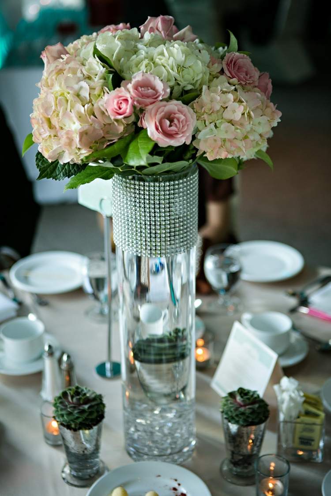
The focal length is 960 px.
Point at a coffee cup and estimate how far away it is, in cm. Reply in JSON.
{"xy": [270, 329], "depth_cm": 196.3}
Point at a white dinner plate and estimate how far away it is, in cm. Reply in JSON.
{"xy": [48, 272], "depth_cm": 227.0}
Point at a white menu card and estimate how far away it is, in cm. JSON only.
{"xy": [244, 363], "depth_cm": 180.2}
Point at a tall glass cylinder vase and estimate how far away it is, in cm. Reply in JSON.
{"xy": [157, 312], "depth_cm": 160.2}
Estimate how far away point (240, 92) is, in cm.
147.7
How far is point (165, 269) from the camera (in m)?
1.590
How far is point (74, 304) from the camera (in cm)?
213.6
